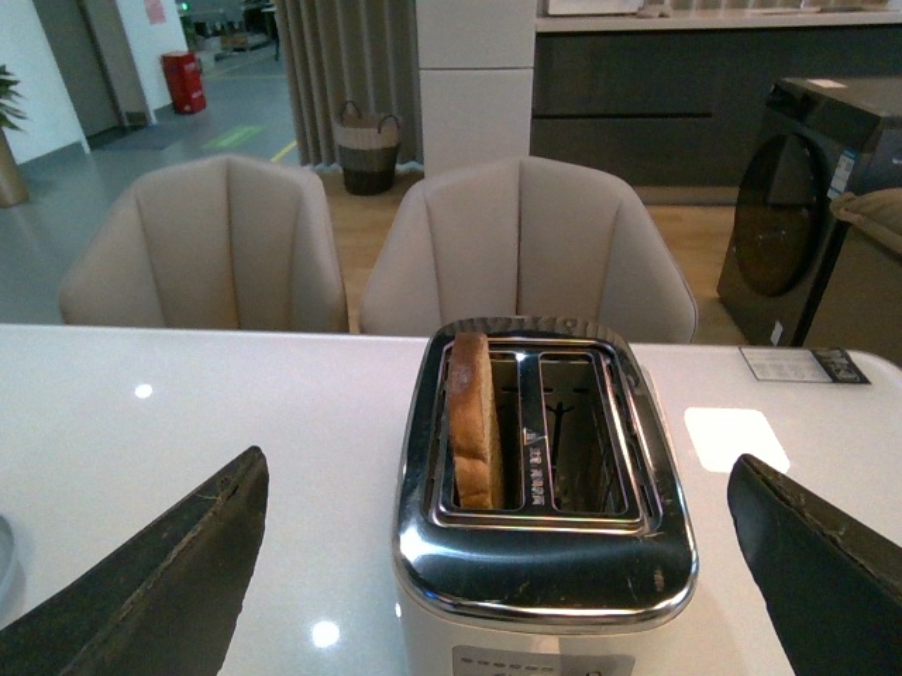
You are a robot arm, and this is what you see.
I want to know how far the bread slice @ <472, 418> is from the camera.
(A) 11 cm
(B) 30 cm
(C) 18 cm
B
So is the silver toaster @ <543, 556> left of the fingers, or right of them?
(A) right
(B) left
A
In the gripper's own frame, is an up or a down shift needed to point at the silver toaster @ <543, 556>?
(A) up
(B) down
B
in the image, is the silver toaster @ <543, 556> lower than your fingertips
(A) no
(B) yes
B
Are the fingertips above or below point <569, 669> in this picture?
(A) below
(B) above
B
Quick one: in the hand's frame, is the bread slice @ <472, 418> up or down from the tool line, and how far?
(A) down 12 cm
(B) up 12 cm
A
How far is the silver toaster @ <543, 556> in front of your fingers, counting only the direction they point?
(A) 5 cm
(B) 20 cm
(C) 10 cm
C
